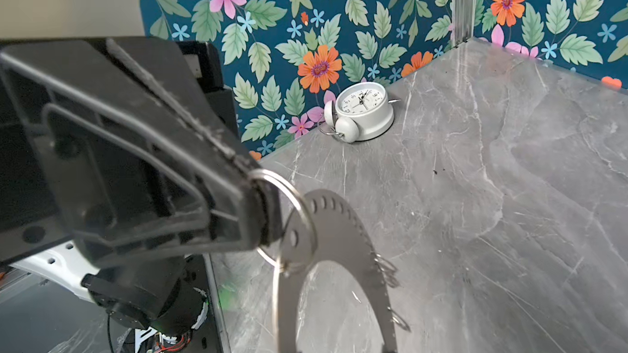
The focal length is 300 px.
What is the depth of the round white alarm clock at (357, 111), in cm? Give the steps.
Actual span ≈ 11.6 cm
Edge pixels: (348, 86), (368, 139)
Span in the image = √((368 − 348)² + (139 − 86)²) = 57 px
Depth = focal length × actual span ÷ span in the image = 300 × 11.6 ÷ 57 = 61.1 cm
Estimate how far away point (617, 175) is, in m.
0.407
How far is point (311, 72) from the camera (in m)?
0.666
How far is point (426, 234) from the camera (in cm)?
42.2
